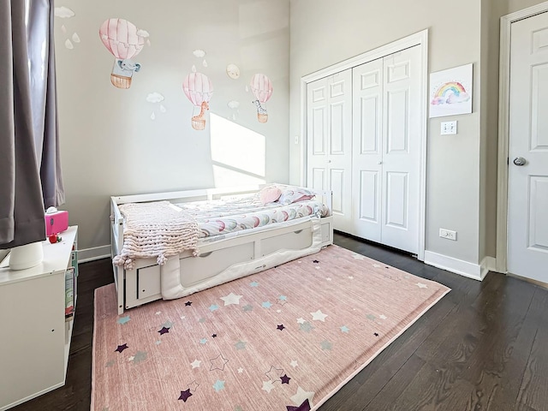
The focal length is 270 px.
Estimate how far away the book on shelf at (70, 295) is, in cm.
142.0
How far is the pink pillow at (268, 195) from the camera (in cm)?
298.8
